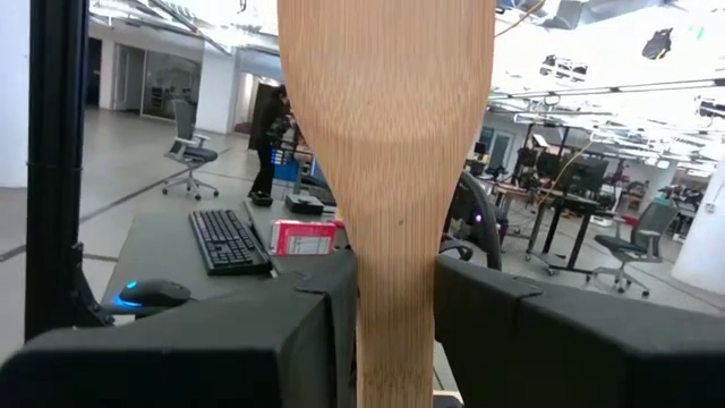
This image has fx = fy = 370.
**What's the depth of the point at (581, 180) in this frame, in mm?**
4331 millimeters

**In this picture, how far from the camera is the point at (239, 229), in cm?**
114 centimeters

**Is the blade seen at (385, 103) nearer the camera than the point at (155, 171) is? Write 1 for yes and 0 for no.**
1

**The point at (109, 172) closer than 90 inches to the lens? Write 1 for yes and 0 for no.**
0

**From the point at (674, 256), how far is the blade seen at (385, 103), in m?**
6.99 meters

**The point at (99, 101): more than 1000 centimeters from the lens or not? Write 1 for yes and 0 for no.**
0

